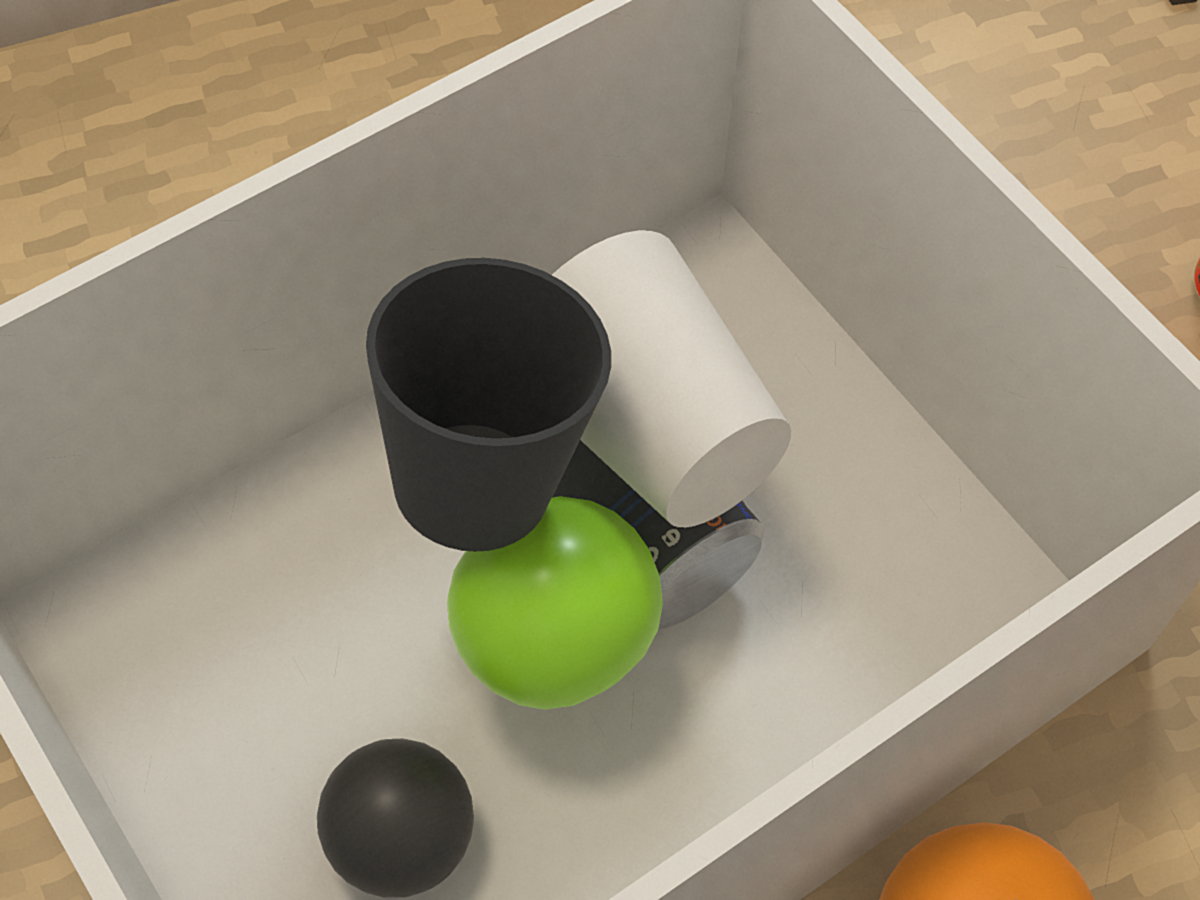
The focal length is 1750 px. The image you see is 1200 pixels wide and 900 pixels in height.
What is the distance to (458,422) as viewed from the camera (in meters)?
0.655

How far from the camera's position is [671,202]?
82.4cm

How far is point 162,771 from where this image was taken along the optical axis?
2.309 feet

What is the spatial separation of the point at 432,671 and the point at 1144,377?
30.7cm

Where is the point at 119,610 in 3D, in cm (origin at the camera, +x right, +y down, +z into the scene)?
(-20.3, 6.8, 73.8)

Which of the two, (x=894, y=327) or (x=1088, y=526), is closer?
(x=1088, y=526)

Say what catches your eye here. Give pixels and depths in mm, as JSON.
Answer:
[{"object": "cup", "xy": [673, 384], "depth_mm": 630}]

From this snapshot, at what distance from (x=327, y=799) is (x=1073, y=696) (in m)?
0.301

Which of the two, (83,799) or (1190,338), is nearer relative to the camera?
(83,799)

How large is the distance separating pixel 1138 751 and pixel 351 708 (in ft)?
1.060

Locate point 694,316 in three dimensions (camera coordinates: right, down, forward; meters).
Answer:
(0.035, -0.049, 0.647)

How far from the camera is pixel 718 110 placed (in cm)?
78.6

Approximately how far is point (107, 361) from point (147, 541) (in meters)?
0.120

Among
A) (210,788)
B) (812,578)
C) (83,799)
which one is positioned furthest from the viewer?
(812,578)

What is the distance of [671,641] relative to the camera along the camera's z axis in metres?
0.733

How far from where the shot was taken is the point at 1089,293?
0.627m

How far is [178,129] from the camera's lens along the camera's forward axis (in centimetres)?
86.6

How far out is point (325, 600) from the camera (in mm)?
741
